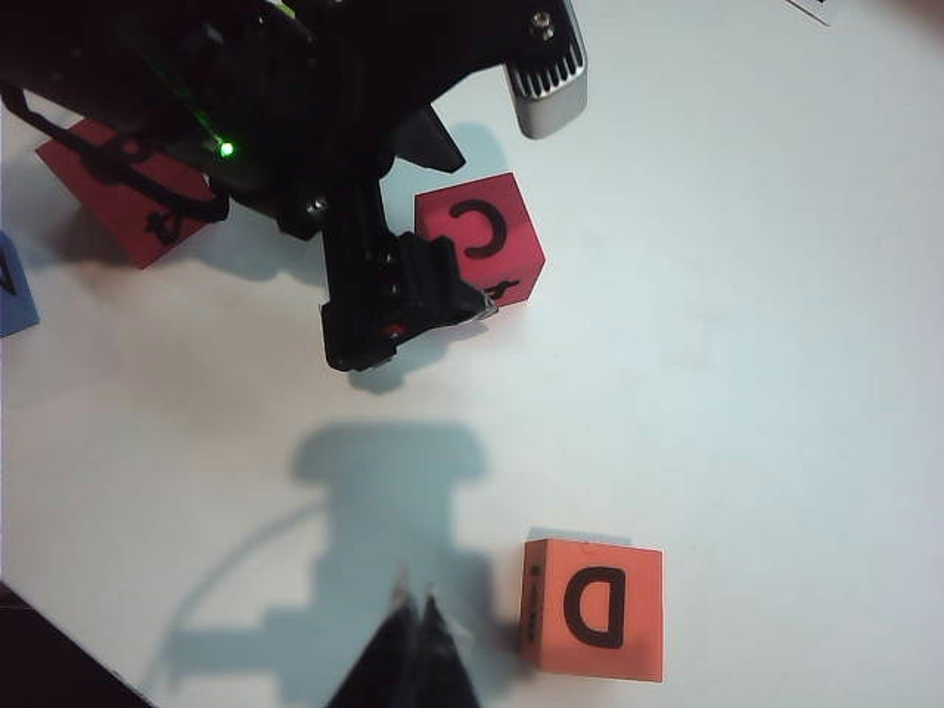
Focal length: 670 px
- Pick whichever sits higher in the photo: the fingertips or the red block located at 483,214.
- the red block located at 483,214
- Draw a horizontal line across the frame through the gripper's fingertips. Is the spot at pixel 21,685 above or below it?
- below
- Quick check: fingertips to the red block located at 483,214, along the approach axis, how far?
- about 24.9 cm
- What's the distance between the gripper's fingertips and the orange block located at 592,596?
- about 20.0 cm
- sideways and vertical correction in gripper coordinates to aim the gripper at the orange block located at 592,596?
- 5.2 cm to the right, 14.9 cm down
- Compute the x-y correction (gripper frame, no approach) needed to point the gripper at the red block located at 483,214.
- 0.5 cm to the right, 3.1 cm down
